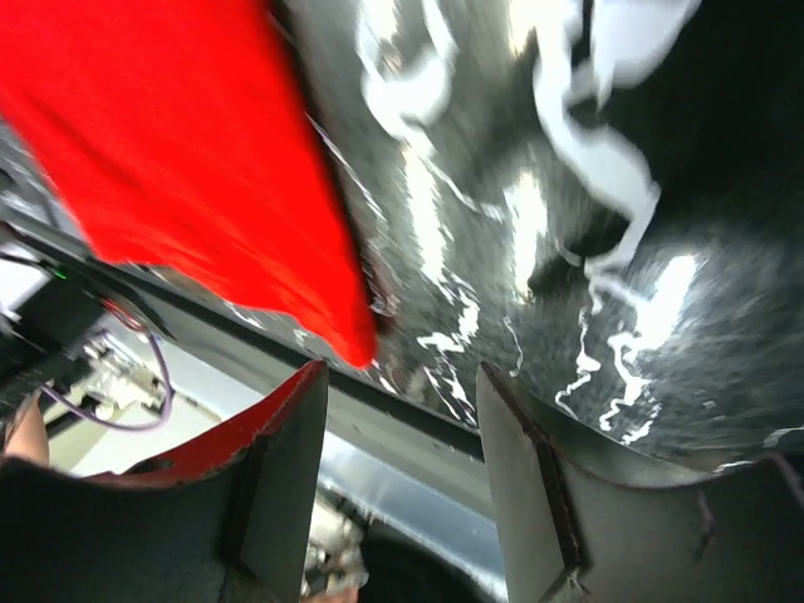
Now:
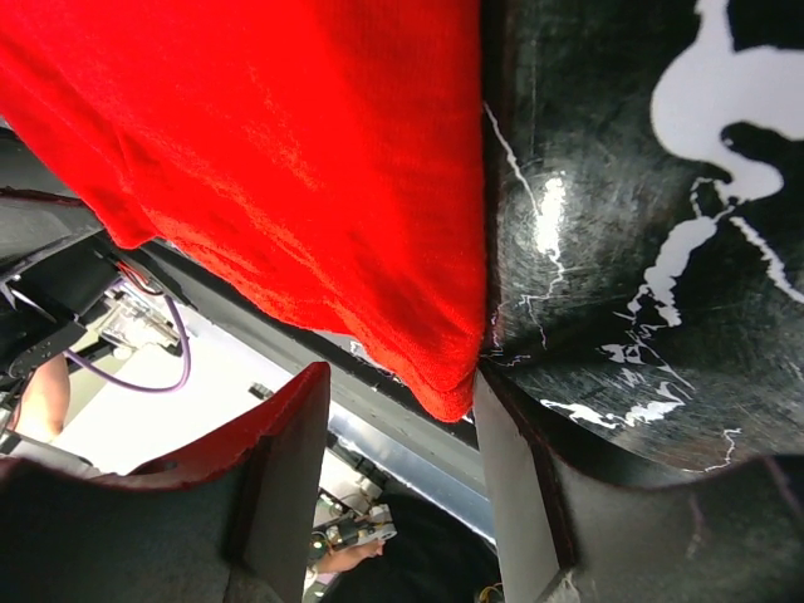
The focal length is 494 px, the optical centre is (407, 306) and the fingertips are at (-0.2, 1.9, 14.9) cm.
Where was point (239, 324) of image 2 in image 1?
[214, 348]
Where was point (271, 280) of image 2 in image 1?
[224, 269]
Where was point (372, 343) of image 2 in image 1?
[300, 312]
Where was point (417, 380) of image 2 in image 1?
[330, 331]
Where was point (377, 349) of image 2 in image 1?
[304, 317]
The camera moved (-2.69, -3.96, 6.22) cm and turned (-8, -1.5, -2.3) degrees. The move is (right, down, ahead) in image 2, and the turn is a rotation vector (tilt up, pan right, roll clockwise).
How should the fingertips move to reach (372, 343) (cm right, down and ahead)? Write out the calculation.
Match in image 1: (300, 312)
Lens distortion: small
With the camera's turn undone = (300, 312) rotated by (8, 1.5, 2.3) degrees = (314, 239)
Parallax in y = 239 - 343 = -104 px
Pixels from centre = 239 - 306 = -67 px
Depth = (focal length * move down - pixels from centre * move ahead) / parallax = (494 * (-3.96) - (-67) * 6.22) / (-104) = (-1956.24 - (-416.74)) / (-104) = -1539.5 / (-104) = 14.8 cm
Right of the camera = (x - centre x) * depth / focal length = (372 - 407) * 14.8 / 494 = -1.0 cm
Down from the camera = (y - centre y) * depth / focal length = (343 - 306) * 14.8 / 494 = 1.1 cm
From the fingertips = (right, down, depth) - fingertips = (-1.0, 1.1, 14.8) - (-0.2, 1.9, 14.9) = (-0.8, -0.8, -0.1) cm
Between the fingers? maybe
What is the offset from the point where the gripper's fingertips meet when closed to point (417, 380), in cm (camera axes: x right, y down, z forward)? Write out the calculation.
Match in image 1: (330, 331)
Lens distortion: small
With the camera's turn undone = (330, 331) rotated by (8, 1.5, 2.3) degrees = (343, 259)
Parallax in y = 259 - 380 = -121 px
Pixels from centre = 259 - 306 = -47 px
Depth = (focal length * move down - pixels from centre * move ahead) / parallax = (494 * (-3.96) - (-47) * 6.22) / (-121) = (-1956.24 - (-292.34)) / (-121) = -1663.9 / (-121) = 13.8 cm
Right of the camera = (x - centre x) * depth / focal length = (417 - 407) * 13.8 / 494 = 0.3 cm
Down from the camera = (y - centre y) * depth / focal length = (380 - 306) * 13.8 / 494 = 2.1 cm
From the fingertips = (right, down, depth) - fingertips = (0.3, 2.1, 13.8) - (-0.2, 1.9, 14.9) = (0.5, 0.2, -1.1) cm
Between the fingers? yes
